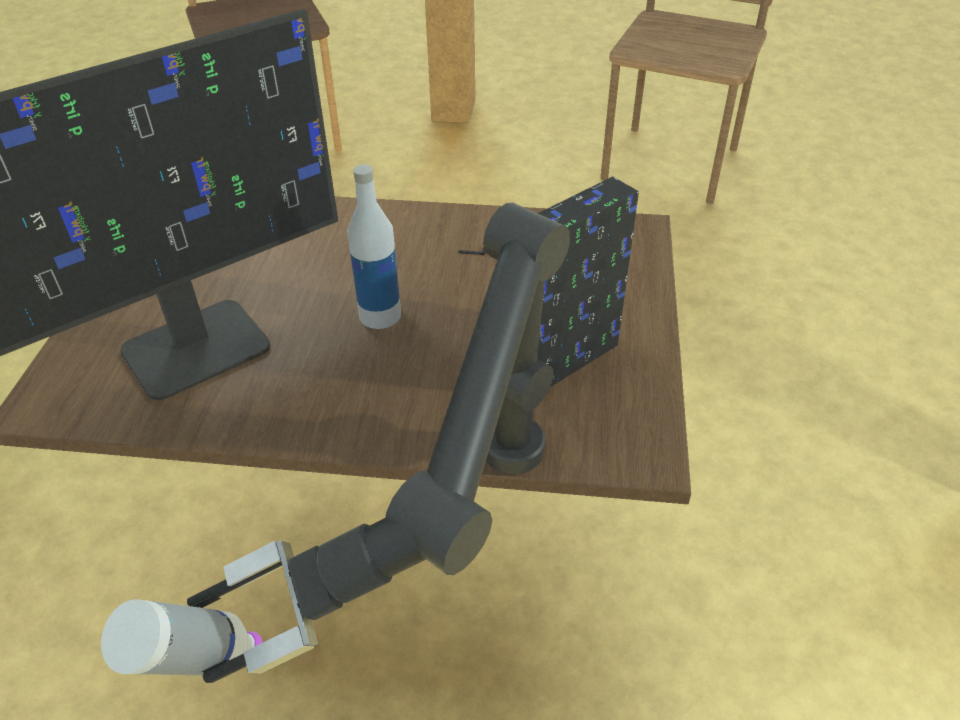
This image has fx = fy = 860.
So how far away from us is the box at (588, 277) in this picture in cm? Round it. Just the number. Answer: 131
Which would the camera see as farther away: the surface at (283, 337) or the monitor at (160, 192)? Answer: surface at (283, 337)
Does the camera see the surface at (453, 16) at a greater distance than the bottle at (373, 256)? Answer: Yep.
From this vantage point, how far off is the surface at (436, 718) in cm? Round it. Just the number. Answer: 167
What's the depth to the surface at (218, 574) in cm? Round it. Just the number. Answer: 190
